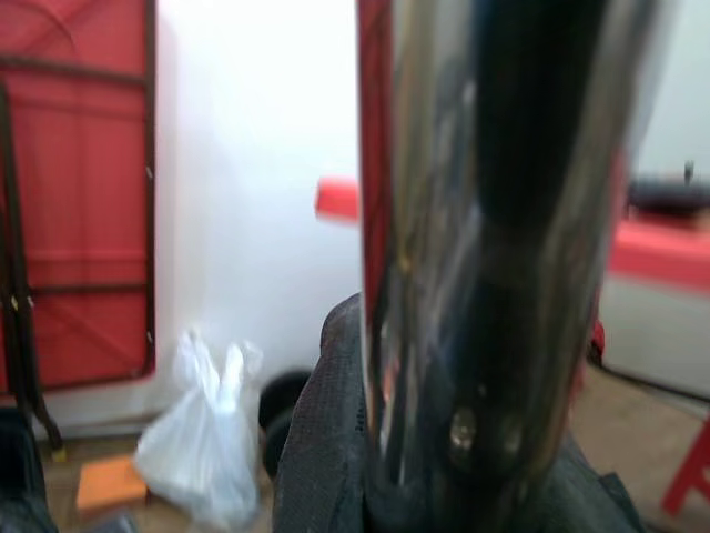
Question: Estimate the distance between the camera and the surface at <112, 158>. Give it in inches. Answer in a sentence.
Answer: That's 33.5 inches.

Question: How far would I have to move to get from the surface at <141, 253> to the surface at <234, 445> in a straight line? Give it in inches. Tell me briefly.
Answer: approx 16.8 inches

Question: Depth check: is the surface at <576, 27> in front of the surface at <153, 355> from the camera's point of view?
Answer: Yes

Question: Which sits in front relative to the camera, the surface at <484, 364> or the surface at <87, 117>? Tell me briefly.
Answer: the surface at <484, 364>

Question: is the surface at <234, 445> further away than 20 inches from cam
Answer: Yes

